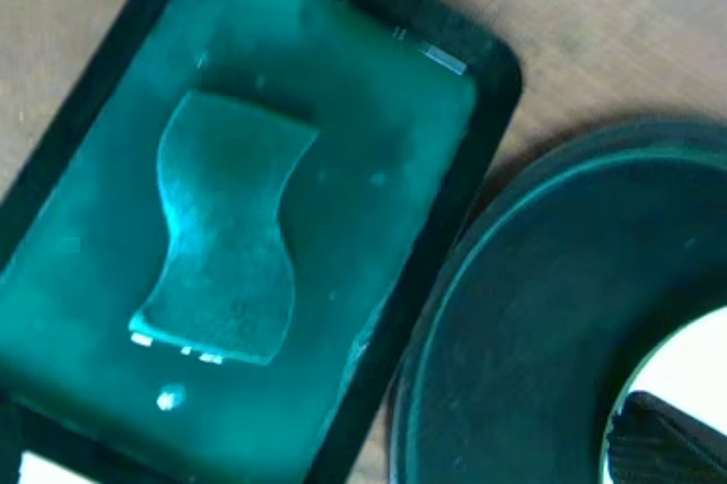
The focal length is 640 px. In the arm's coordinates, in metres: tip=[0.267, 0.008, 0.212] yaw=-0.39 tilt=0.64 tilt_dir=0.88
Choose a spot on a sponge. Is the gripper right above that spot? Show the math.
Sponge: at (218, 308)
Going straight down, the gripper lands at: (215, 336)
Offset right in the picture ≈ 0.001 m
Offset up in the picture ≈ 0.013 m
Picture right, in the arm's axes = (cos(yaw), sin(yaw)) = (cos(-0.39), sin(-0.39)) = (0.925, -0.380)
Picture up, in the arm's axes = (-sin(yaw), cos(yaw)) = (0.380, 0.925)
Move = offset right × picture right + offset up × picture up = 0.001 × (0.925, -0.380) + 0.013 × (0.380, 0.925) = (0.006, 0.012) m
Goal = tip + move = (0.267, 0.008) + (0.006, 0.012) = (0.273, 0.020) m
Distance to move = √(0.006² + 0.012²) = 0.013 m
Lined up (within 0.02 m)? 0.013 < 0.02, so yes
